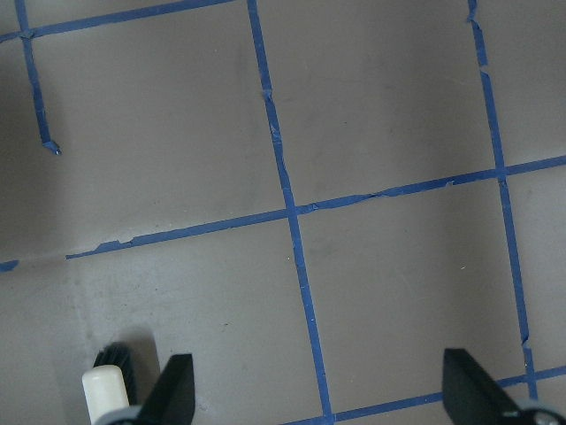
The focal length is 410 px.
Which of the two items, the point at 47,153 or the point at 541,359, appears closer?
the point at 47,153

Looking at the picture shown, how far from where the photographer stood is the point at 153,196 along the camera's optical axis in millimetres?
445

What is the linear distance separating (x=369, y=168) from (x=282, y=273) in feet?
0.489

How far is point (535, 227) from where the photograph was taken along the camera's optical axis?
461 millimetres

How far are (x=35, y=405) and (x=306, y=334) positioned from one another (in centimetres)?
30.9

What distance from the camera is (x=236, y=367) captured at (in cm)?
45.6

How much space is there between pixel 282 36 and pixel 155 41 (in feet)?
0.444

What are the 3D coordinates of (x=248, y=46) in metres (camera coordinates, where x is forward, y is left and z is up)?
(0.440, 0.039, 0.177)

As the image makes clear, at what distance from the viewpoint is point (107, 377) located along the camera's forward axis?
1.322 feet

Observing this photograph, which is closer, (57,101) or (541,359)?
(57,101)

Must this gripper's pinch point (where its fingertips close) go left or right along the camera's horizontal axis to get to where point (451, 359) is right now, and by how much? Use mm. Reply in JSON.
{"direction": "right", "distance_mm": 44}

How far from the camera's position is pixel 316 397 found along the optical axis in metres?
0.461

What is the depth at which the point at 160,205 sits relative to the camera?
44.5 cm

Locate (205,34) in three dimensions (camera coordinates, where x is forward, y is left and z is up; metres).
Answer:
(0.438, 0.084, 0.190)

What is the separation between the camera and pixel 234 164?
446 mm

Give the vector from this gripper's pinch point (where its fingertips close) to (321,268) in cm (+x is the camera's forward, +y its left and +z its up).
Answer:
(29.5, -2.9, -0.4)

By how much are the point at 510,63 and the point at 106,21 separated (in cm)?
43.9

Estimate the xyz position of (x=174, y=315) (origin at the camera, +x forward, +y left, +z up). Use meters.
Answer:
(0.452, 0.121, -0.113)

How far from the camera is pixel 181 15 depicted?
43.6 cm

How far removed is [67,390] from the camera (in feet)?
1.481

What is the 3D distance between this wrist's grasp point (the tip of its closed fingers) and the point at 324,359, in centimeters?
32.0

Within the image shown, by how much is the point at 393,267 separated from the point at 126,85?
0.350m

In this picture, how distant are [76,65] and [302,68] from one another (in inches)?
9.43

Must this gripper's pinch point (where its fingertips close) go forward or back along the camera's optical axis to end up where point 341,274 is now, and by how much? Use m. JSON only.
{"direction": "forward", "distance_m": 0.296}
